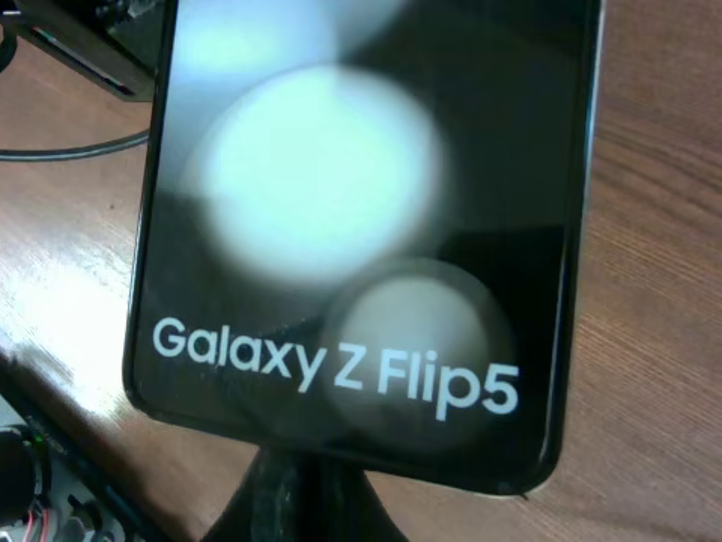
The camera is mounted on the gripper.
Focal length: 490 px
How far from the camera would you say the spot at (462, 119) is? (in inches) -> 2.9
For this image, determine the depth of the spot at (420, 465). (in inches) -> 2.8
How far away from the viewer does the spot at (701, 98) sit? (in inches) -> 10.7
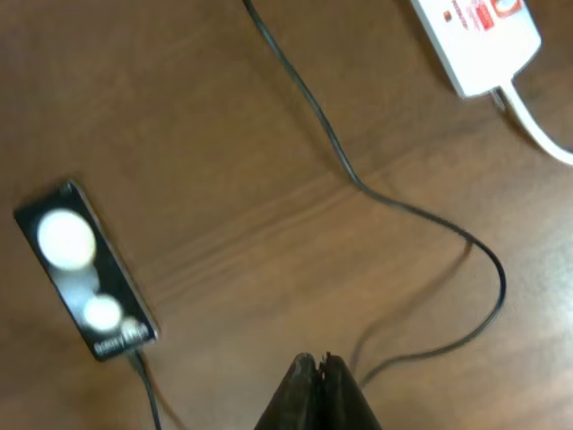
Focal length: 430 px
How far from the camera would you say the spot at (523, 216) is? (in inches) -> 13.4
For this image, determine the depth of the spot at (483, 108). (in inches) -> 13.1
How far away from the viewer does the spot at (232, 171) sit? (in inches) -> 14.9
